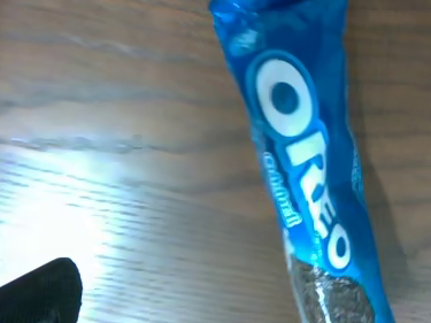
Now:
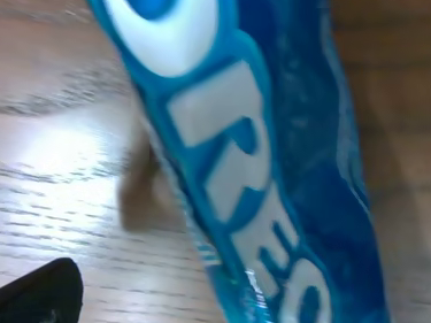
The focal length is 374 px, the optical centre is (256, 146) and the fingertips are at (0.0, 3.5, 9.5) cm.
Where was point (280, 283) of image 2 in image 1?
[328, 231]
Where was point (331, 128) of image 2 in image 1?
[350, 163]
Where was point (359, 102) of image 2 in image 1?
[361, 152]
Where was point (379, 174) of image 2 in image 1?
[372, 192]
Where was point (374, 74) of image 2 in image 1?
[369, 138]
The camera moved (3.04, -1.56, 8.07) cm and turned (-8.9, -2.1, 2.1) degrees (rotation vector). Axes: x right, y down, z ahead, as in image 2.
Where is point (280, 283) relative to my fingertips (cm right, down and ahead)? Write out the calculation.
Match in image 1: (328, 231)
Lens distortion: small
Corrected for the turn = (328, 231) rotated by (8.9, 2.1, -2.1) degrees = (343, 169)
Disparity in y = 169 - 283 = -114 px
Pixels from centre = 169 - 146 = 23 px
Depth = (focal length · move down - pixels from centre · move ahead) / disparity = (374 · (-1.56) - 23 · 8.07) / (-114) = (-583.44 - 185.61) / (-114) = -769.05 / (-114) = 6.7 cm
Right of the camera = (x - centre x) · depth / focal length = (280 - 256) · 6.7 / 374 = 0.4 cm
Down from the camera = (y - centre y) · depth / focal length = (283 - 146) · 6.7 / 374 = 2.5 cm
From the fingertips = (right, down, depth) - fingertips = (0.4, 2.5, 6.7) - (0.0, 3.5, 9.5) = (0.4, -1.0, -2.8) cm
Between the fingers? no
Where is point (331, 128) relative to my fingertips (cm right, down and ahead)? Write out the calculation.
Match in image 1: (350, 163)
Lens distortion: small
Corrected for the turn = (350, 163) rotated by (8.9, 2.1, -2.1) degrees = (365, 101)
Disparity in x = 365 - 331 = 34 px
Pixels from centre = 365 - 256 = 109 px
Depth = (focal length · move right - pixels from centre · move ahead) / disparity = (374 · 3.04 - 109 · 8.07) / 34 = (1136.96 - 879.63) / 34 = 257.33 / 34 = 7.6 cm
Right of the camera = (x - centre x) · depth / focal length = (331 - 256) · 7.6 / 374 = 1.5 cm
Down from the camera = (y - centre y) · depth / focal length = (128 - 146) · 7.6 / 374 = -0.4 cm
From the fingertips = (right, down, depth) - fingertips = (1.5, -0.4, 7.6) - (0.0, 3.5, 9.5) = (1.5, -3.9, -1.9) cm
Between the fingers? no
